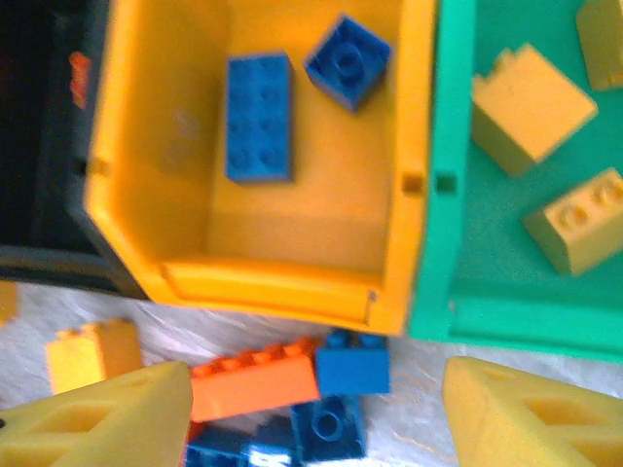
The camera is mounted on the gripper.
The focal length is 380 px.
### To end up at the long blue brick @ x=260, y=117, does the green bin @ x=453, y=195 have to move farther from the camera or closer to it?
Farther

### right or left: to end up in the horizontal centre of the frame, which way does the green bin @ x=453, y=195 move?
Left

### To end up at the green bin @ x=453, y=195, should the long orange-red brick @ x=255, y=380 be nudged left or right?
Right

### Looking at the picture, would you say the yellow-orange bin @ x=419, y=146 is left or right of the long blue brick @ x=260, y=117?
Right

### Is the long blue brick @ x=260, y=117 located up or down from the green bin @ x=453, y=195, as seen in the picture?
Up

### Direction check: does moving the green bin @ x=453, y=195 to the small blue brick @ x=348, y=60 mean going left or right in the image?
Left

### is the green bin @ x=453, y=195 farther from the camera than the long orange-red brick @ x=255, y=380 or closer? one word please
Closer

